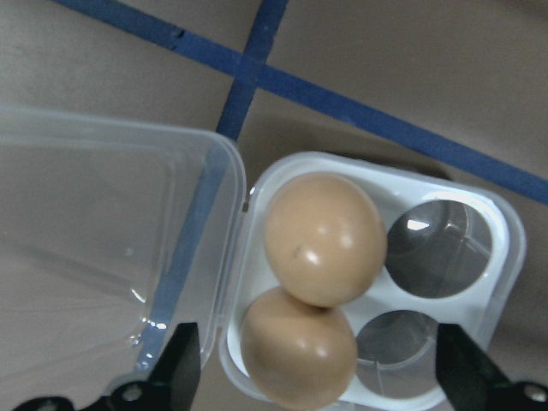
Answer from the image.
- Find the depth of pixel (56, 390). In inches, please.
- I'd estimate 7.9 inches.
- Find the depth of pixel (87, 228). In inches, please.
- I'd estimate 7.0 inches.
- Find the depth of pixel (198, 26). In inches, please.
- I'd estimate 6.3 inches.
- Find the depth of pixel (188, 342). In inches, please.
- I'd estimate 5.1 inches.
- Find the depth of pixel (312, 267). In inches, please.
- I'd estimate 4.8 inches.
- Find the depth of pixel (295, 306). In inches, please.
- I'd estimate 5.4 inches.
